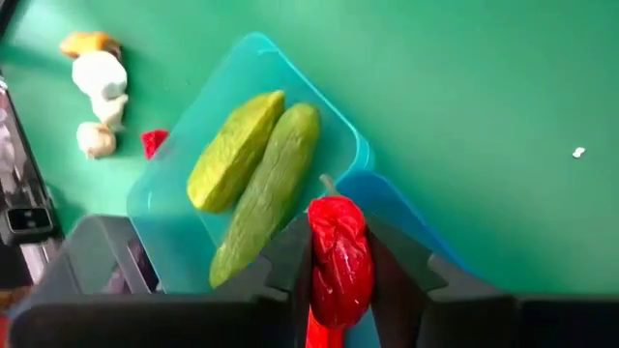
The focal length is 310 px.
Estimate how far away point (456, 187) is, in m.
0.210
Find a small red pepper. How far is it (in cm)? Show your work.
Position in the image: (342, 272)
Endpoints: (338, 195), (344, 327)
Apparent size = √((344 − 338)² + (327 − 195)²) = 132 px
Physical size ≈ 3.9 cm
Distance from the camera = focal length × physical size ÷ apparent size = 310 × 3.9 ÷ 132 = 9.2 cm
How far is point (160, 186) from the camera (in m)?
0.346
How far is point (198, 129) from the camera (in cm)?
32.5
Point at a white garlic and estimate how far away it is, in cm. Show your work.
Position in the image: (95, 135)
Endpoints: (96, 123), (96, 158)
Apparent size = 158 − 123 = 35 px
Physical size ≈ 4.3 cm
Distance from the camera = focal length × physical size ÷ apparent size = 310 × 4.3 ÷ 35 = 38.1 cm
